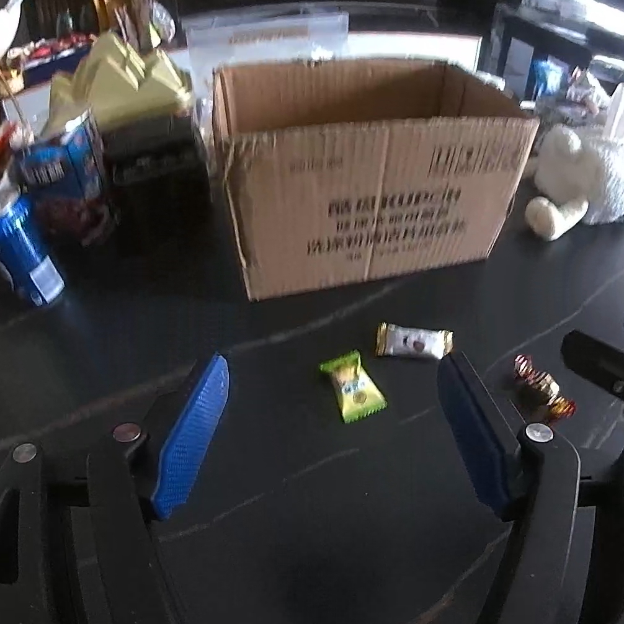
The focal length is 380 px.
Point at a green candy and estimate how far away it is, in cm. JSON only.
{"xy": [353, 384], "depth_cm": 24.9}
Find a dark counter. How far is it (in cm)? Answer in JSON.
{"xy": [26, 371], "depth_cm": 24.3}
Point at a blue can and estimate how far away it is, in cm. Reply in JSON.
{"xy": [21, 250], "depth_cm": 24.6}
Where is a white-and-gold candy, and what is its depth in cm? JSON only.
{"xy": [414, 339], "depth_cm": 27.7}
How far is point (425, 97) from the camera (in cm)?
36.5
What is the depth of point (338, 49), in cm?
43.6
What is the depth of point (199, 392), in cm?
9.3
